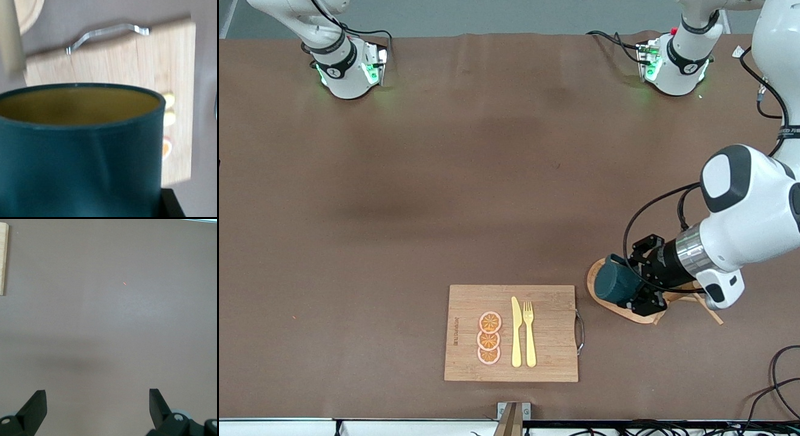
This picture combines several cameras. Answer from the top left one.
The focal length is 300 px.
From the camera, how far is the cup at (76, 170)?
10.5 centimetres.

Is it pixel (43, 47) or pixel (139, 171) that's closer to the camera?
Pixel (139, 171).

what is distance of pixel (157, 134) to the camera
12.2 centimetres.

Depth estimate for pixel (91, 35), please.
39.4 centimetres.

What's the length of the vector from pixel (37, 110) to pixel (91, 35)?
25.1 centimetres.

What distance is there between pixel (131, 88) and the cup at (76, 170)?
6.8 centimetres.

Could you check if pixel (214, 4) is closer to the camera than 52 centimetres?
Yep.

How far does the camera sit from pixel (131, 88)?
16.1 centimetres.

